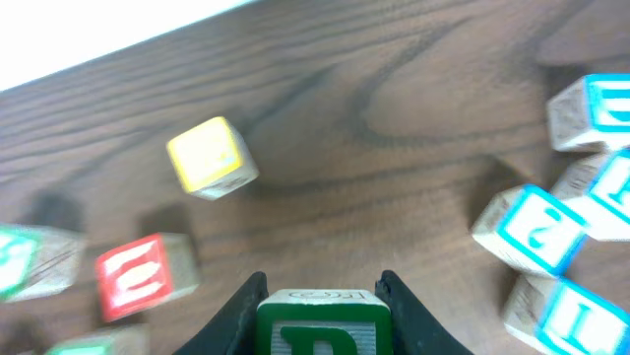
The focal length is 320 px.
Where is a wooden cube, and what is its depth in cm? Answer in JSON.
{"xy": [589, 108], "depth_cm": 15.1}
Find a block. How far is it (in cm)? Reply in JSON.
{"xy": [318, 321], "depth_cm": 7.0}
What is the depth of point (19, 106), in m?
0.208
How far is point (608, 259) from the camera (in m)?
0.163
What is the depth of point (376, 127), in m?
0.187
